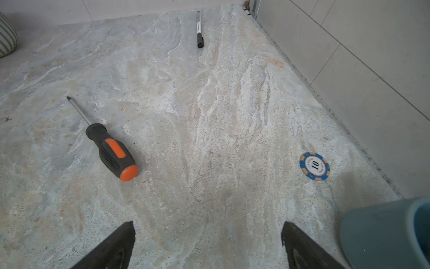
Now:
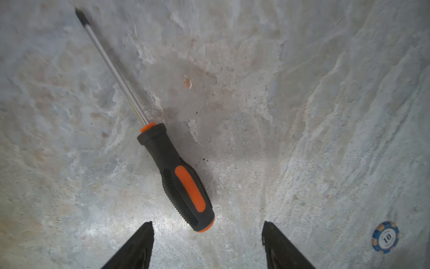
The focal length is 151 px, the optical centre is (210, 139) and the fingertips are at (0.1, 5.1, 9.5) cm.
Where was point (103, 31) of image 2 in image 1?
[79, 101]
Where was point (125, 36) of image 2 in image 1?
[90, 100]
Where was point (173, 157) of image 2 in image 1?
[106, 137]
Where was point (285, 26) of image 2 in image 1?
[173, 76]
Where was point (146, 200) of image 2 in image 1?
[92, 179]
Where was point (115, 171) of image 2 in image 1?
[72, 164]
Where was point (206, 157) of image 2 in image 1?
[135, 142]
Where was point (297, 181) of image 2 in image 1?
[208, 141]
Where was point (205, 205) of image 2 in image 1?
[125, 154]
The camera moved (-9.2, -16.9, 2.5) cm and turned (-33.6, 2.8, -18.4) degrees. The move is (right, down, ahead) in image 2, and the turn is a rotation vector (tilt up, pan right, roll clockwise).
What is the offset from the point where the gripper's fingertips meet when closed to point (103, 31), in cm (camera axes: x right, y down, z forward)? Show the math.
Match in image 1: (79, 101)
Lens distortion: small
With the camera's turn undone = (79, 101) rotated by (33.6, -2.8, 18.4) degrees = (28, -120)
Shift in y = -120 - 31 = -151 px
Pixels from centre = -120 - 139 = -259 px
Depth = (focal length · move down - pixels from centre · move ahead) / shift = (151 · (-16.9) - (-259) · 2.5) / (-151) = (-2551.9 - (-647.5)) / (-151) = -1904.4 / (-151) = 12.6 cm
Right of the camera ≈ -8.9 cm
Down from the camera ≈ -8.4 cm
From the fingertips = (right, down, depth) - fingertips = (-8.9, -8.4, 12.6) - (0.1, 5.1, 9.5) = (-9.0, -13.5, 3.1) cm
Between the fingers? no
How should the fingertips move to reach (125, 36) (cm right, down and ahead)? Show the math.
Match in image 1: (90, 100)
Lens distortion: small
With the camera's turn undone = (90, 100) rotated by (33.6, -2.8, 18.4) degrees = (48, -113)
Shift in y = -113 - 36 = -149 px
Pixels from centre = -113 - 139 = -252 px
Depth = (focal length · move down - pixels from centre · move ahead) / shift = (151 · (-16.9) - (-252) · 2.5) / (-149) = (-2551.9 - (-630)) / (-149) = -1921.9 / (-149) = 12.9 cm
Right of the camera ≈ -7.2 cm
Down from the camera ≈ -8.2 cm
From the fingertips = (right, down, depth) - fingertips = (-7.2, -8.2, 12.9) - (0.1, 5.1, 9.5) = (-7.3, -13.3, 3.4) cm
Between the fingers? no
